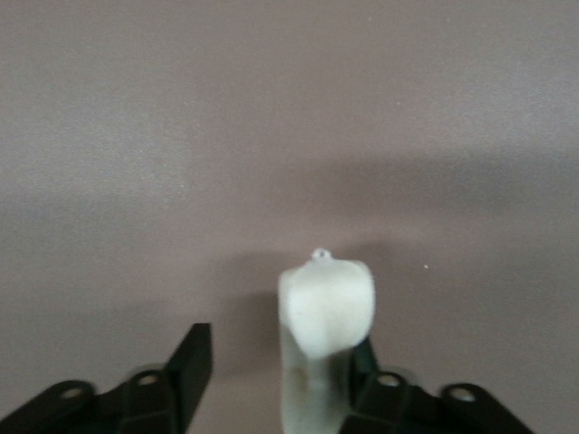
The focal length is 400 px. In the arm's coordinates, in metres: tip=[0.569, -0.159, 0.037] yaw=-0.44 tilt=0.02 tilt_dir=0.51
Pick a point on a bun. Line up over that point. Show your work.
Bun: at (322, 352)
Spot straight below the gripper: (277, 359)
Gap right in the picture ≈ 0.017 m
Gap up in the picture ≈ 0.016 m
Picture right, in the arm's axes = (cos(yaw), sin(yaw)) = (cos(-0.44), sin(-0.44)) = (0.905, -0.426)
Picture up, in the arm's axes = (-sin(yaw), cos(yaw)) = (0.426, 0.905)
Move = gap right × picture right + gap up × picture up = 0.017 × (0.905, -0.426) + 0.016 × (0.426, 0.905) = (0.022, 0.007) m
Target = tip + move = (0.569, -0.159) + (0.022, 0.007) = (0.591, -0.152) m
Length of the move = √(0.022² + 0.007²) = 0.023 m
Lined up before moving (within 0.02 m)? 0.023 ≥ 0.02, so no
